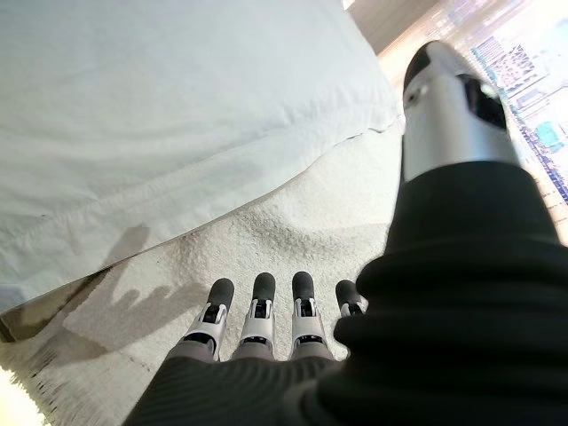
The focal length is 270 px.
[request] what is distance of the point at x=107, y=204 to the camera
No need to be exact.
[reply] ~0.19 m
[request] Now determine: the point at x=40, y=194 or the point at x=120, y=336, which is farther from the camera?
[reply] the point at x=120, y=336
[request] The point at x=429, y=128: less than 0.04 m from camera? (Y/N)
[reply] N
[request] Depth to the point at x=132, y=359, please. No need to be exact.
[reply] ~0.21 m
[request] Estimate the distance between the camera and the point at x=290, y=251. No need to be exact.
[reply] ~0.24 m
